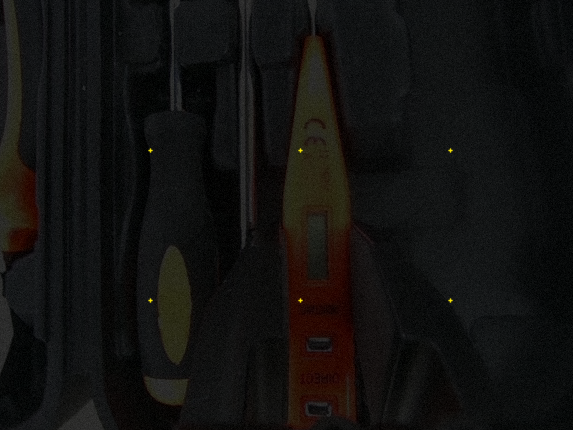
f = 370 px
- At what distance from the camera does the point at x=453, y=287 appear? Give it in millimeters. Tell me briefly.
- It's about 110 millimeters away.
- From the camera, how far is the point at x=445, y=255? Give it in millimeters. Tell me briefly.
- The point at x=445, y=255 sits about 111 millimeters away.
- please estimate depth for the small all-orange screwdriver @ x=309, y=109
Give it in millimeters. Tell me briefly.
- About 96 millimeters from the camera.
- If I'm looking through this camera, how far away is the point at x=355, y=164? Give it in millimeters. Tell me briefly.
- Somewhere near 108 millimeters.
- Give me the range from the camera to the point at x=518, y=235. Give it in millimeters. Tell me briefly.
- The camera is 108 millimeters from the point at x=518, y=235.
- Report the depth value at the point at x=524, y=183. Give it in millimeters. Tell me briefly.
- Roughly 108 millimeters.
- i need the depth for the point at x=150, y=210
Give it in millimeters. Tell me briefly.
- The depth is 108 millimeters.
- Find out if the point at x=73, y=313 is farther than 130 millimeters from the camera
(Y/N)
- N
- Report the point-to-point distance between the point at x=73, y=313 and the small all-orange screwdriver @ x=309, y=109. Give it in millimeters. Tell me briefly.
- My estimate is 86 millimeters.
